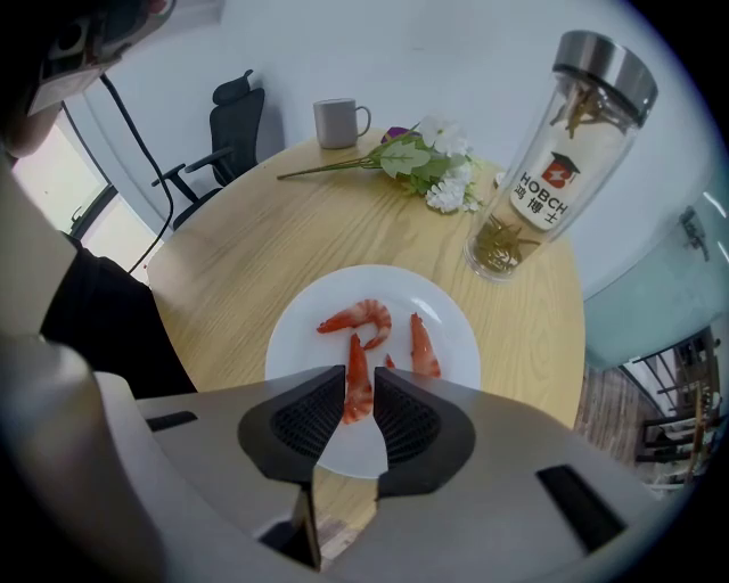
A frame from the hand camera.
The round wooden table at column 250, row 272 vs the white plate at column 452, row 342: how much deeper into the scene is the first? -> Roughly 4.2cm.
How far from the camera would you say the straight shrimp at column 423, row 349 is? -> Roughly 11.8cm.
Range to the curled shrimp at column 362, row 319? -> Roughly 12.9cm.
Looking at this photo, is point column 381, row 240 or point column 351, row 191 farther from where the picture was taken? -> Point column 351, row 191.
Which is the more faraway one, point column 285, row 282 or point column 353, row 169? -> Point column 353, row 169.
